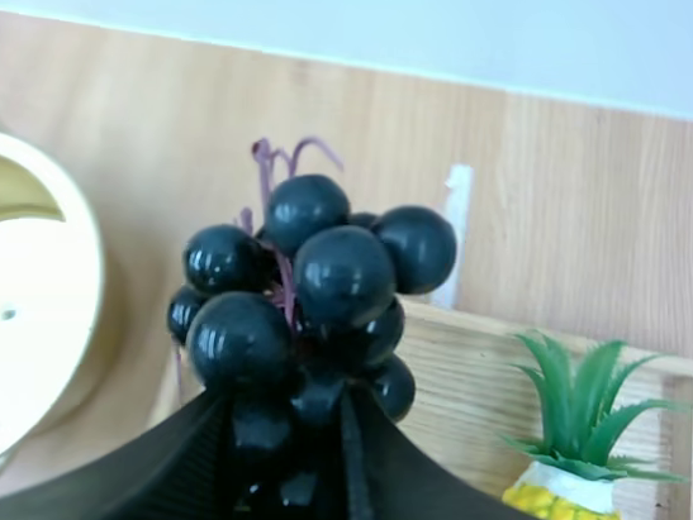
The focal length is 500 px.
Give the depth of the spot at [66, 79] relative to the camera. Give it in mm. 335 mm
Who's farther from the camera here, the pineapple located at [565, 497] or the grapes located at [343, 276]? The pineapple
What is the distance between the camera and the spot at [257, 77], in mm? 327 mm
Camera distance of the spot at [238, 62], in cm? 33.1 cm
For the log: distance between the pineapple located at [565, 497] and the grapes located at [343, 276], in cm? 15.2 cm
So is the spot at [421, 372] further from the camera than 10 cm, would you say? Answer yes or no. Yes
